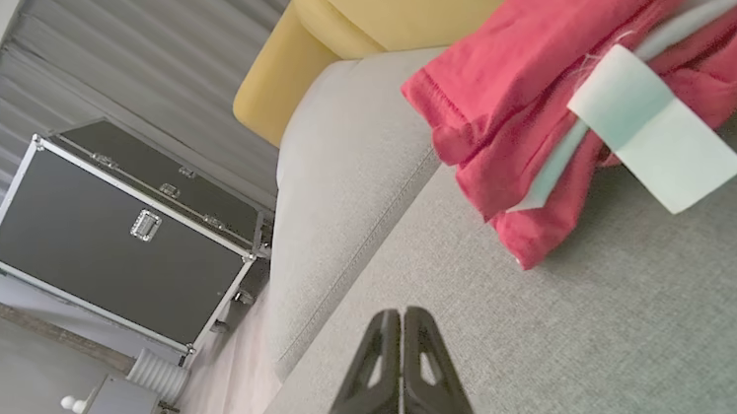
From the viewpoint of this photo, the surface at (519, 357) is 19.5 centimeters away.
The distance from the camera to the garment at (554, 58) is 18.4 centimeters.
The direct distance between the garment at (554, 58) and the surface at (639, 371) works out to 11.5 centimeters.
The Euclidean distance from the surface at (681, 405) to the surface at (82, 44) measures 392.7 centimeters.
